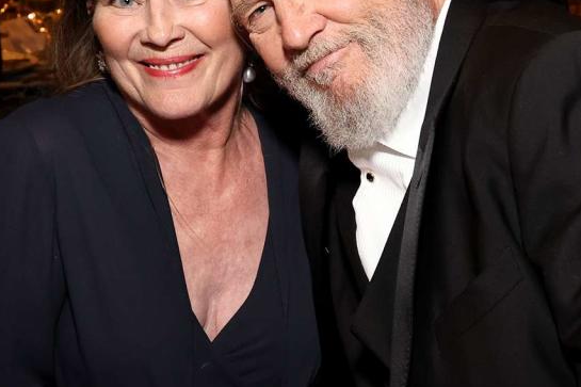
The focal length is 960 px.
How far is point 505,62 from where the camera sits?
1304 millimetres

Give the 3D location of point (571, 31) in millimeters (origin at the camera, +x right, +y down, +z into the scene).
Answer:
(369, -213, 1247)

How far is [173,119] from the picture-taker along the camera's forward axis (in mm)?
2006

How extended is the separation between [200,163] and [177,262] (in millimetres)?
289

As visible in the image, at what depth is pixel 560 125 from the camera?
120 centimetres

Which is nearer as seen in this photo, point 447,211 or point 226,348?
point 447,211

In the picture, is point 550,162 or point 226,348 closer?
point 550,162

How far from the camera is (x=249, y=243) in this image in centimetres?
208

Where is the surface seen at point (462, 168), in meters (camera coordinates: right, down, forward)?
(0.24, -0.04, 1.36)

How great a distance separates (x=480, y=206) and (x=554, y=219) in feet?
0.43

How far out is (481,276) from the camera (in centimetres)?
131

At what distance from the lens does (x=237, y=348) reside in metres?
1.97

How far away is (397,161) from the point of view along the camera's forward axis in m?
1.71

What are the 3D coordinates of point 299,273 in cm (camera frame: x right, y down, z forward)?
(2, 17, 201)

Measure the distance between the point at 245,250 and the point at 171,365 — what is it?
32 cm

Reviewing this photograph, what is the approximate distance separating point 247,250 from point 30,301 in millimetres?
485

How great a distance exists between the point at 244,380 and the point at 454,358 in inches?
27.4

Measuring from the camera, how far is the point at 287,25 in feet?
5.28

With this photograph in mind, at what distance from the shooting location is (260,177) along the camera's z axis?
215 cm

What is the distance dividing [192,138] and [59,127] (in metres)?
0.31
